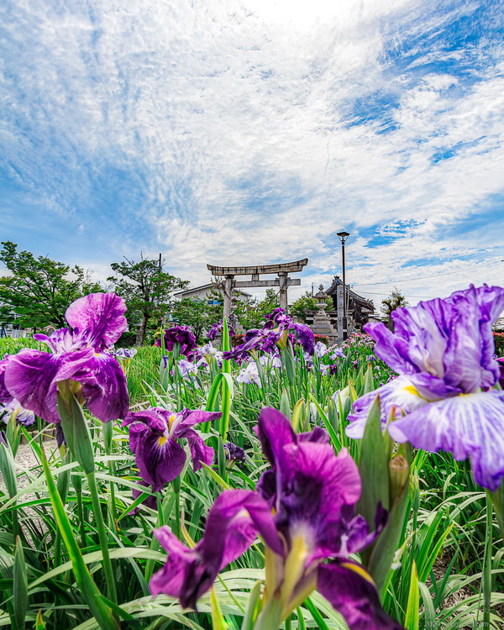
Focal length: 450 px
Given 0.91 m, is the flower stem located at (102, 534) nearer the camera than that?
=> Yep
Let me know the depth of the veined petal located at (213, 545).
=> 0.292 m
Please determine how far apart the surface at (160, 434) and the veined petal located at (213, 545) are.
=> 0.393 m
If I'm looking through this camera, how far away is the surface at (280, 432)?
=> 0.326 m
